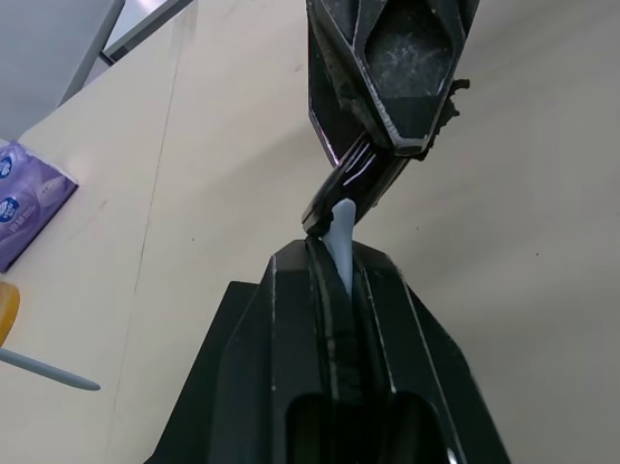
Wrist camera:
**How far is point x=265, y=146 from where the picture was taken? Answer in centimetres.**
approximately 30.1 centimetres

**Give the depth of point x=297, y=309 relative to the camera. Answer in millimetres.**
approximately 65 millimetres

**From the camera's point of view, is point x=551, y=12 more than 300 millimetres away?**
no

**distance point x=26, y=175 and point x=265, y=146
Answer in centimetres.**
approximately 28.7 centimetres

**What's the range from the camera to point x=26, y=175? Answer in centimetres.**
approximately 42.8 centimetres

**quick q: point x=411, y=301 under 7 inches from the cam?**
yes

